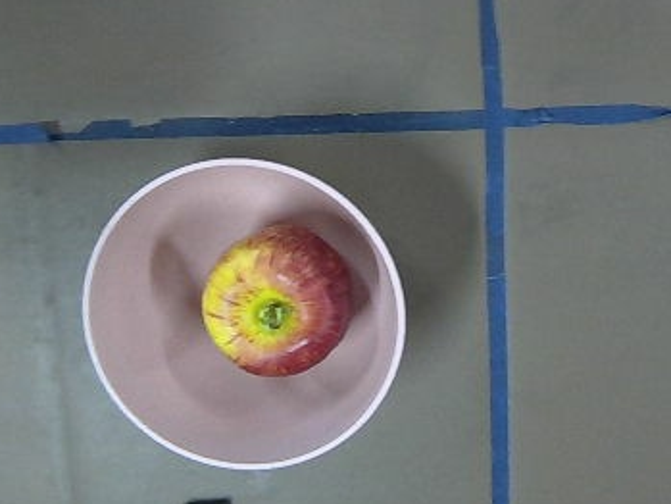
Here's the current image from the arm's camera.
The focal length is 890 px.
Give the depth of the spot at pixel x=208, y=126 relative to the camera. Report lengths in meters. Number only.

0.472

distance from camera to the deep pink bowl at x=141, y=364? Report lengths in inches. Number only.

18.0

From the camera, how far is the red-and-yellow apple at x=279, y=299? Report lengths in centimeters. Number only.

42.5

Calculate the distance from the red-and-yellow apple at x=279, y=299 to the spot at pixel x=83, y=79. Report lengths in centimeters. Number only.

16.0

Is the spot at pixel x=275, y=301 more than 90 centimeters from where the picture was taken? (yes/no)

No.

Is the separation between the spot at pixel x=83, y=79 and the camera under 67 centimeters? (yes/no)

Yes.

